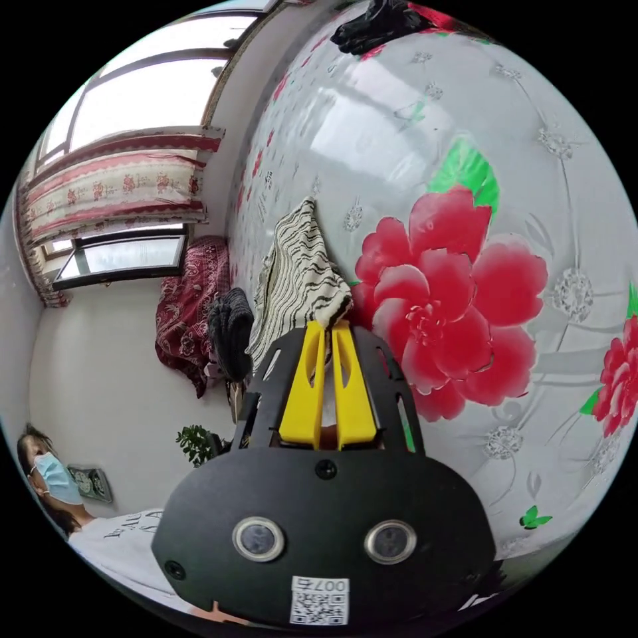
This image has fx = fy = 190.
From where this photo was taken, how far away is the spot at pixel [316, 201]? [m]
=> 0.262m
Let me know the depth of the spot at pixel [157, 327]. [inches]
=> 38.8in
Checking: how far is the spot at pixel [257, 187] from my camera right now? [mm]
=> 595mm
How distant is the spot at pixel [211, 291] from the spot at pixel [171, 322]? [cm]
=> 35.1cm
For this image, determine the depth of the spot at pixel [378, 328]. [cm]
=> 17.7cm
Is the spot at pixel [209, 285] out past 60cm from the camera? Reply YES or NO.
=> YES
